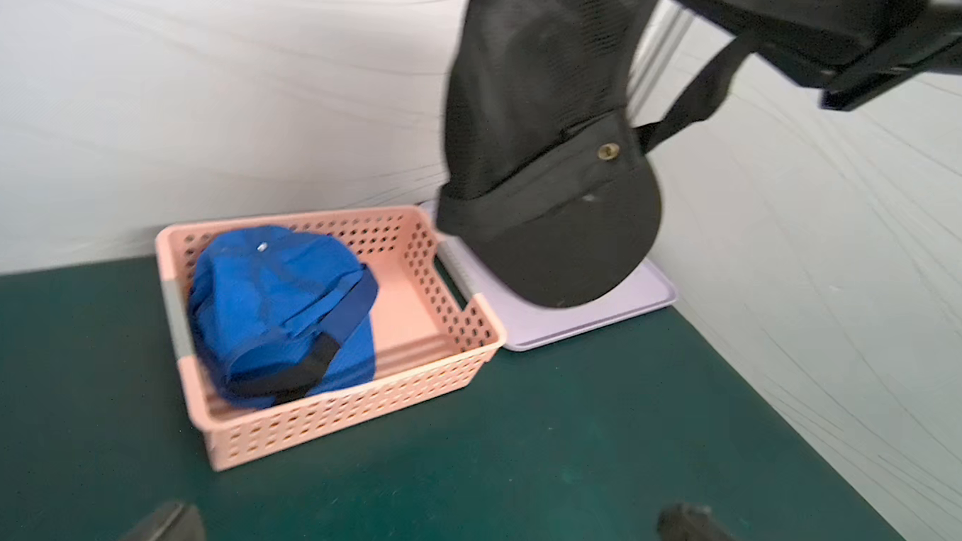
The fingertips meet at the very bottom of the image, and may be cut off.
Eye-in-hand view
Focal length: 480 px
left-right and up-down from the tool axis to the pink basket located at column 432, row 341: 0.2 inches right and 9.1 inches down
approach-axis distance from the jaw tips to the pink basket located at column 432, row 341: 15.0 inches
